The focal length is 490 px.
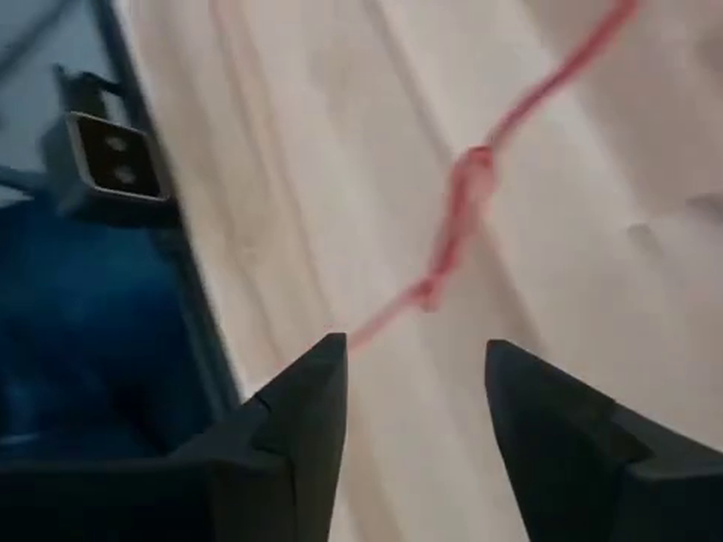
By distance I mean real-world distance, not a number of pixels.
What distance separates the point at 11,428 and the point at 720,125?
2.068ft

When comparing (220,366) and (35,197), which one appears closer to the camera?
(220,366)

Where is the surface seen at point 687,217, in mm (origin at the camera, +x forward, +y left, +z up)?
(160, -110, 18)

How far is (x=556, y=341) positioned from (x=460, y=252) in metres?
0.05

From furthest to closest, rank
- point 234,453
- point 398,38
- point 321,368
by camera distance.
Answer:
point 398,38 > point 321,368 > point 234,453

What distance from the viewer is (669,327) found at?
161 millimetres

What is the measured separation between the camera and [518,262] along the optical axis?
0.605 feet

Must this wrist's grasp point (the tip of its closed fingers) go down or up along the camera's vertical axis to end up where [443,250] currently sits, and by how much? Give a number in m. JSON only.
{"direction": "up", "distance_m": 0.027}

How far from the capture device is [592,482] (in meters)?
0.06

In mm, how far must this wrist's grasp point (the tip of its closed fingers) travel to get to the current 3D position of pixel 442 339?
91

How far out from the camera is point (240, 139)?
0.25m

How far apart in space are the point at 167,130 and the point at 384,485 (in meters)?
0.21

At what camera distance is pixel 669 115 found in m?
0.16

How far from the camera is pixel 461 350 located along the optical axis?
193mm

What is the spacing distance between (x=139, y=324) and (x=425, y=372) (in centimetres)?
41.8

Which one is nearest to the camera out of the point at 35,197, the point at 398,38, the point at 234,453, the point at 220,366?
the point at 234,453

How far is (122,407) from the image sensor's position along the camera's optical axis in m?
0.59

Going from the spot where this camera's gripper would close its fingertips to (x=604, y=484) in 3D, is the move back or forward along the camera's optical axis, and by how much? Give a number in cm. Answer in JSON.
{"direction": "back", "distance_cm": 4.7}

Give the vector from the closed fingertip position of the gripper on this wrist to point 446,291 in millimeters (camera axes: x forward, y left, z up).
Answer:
(88, -21, 11)

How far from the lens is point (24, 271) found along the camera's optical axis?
0.51 metres

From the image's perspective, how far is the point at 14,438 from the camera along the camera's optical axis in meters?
0.51

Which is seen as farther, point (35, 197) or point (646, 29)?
point (35, 197)

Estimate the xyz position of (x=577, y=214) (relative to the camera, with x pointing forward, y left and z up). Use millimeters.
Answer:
(176, -79, 21)

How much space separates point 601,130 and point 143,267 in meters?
0.45

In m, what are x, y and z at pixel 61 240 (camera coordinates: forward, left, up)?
(0.506, 0.308, 0.032)

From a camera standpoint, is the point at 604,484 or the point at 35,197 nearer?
the point at 604,484

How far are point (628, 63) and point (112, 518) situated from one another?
0.20 meters
